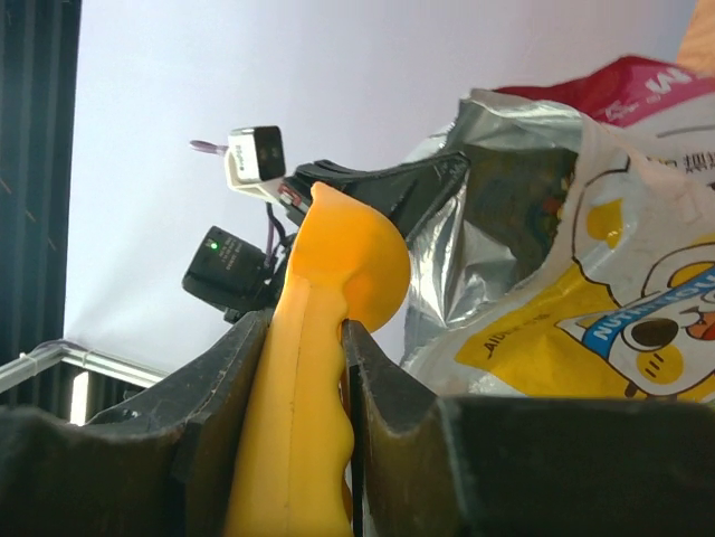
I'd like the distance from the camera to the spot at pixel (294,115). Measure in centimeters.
80.2cm

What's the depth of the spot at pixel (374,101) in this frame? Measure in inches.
30.6in

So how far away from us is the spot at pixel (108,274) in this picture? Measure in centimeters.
92.5cm

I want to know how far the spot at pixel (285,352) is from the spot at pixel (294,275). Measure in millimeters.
46mm

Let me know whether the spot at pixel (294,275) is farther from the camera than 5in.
yes

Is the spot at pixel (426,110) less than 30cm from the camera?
no

